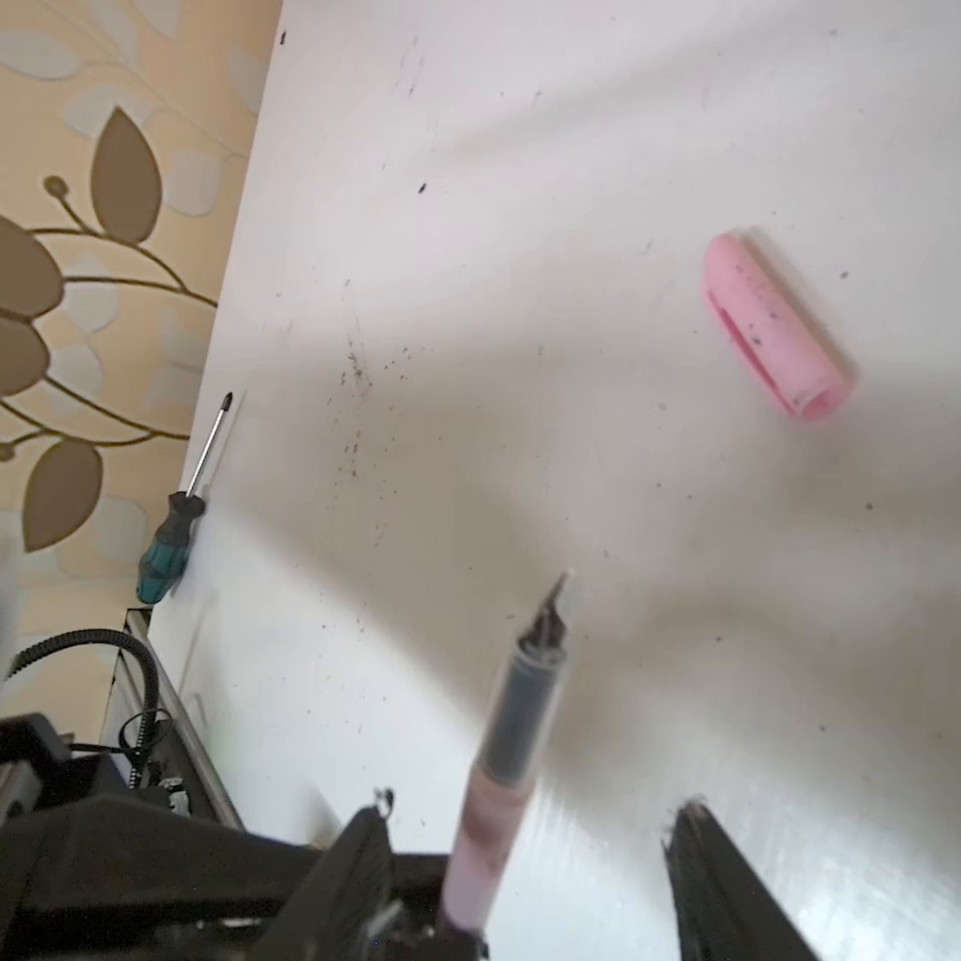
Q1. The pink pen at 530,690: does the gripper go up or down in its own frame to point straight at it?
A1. up

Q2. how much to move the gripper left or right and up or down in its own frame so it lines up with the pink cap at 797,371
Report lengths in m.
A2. right: 0.068 meters, up: 0.050 meters

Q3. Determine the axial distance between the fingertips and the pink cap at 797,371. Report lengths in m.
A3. approx. 0.081 meters

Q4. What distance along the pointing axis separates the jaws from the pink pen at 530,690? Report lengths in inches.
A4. approx. 0.3 inches

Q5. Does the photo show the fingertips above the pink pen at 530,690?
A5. no

